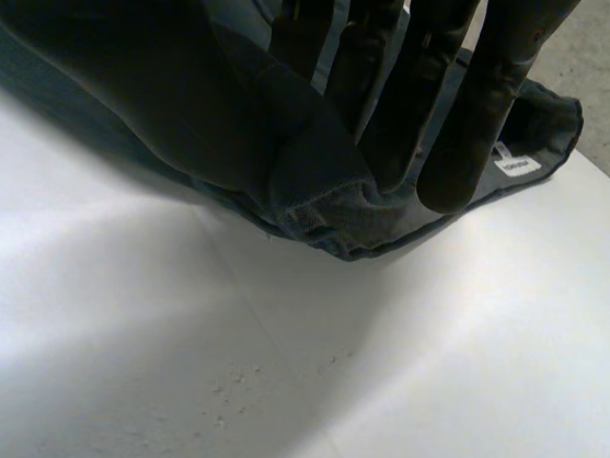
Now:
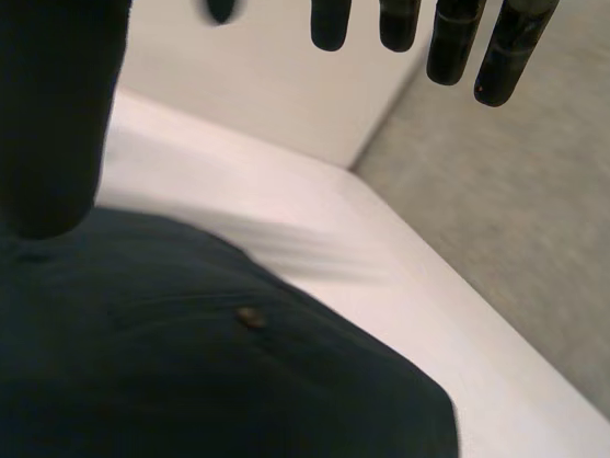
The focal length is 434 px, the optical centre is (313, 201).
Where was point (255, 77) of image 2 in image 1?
out of view
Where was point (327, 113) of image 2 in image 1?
out of view
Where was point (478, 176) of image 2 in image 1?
out of view
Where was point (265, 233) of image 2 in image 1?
out of view
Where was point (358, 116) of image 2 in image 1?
out of view
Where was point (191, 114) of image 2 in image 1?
out of view
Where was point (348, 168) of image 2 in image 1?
out of view
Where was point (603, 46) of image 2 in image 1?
out of view
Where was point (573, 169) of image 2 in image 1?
out of view
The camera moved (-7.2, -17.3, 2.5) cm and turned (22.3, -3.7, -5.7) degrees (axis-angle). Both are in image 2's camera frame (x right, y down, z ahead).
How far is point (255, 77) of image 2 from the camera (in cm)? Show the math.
Match in image 1: out of view, so can't triangulate
Depth by eye ≈ 74.1 cm
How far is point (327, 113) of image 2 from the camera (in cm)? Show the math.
Match in image 1: out of view, so can't triangulate
Depth by eye ≈ 86.3 cm
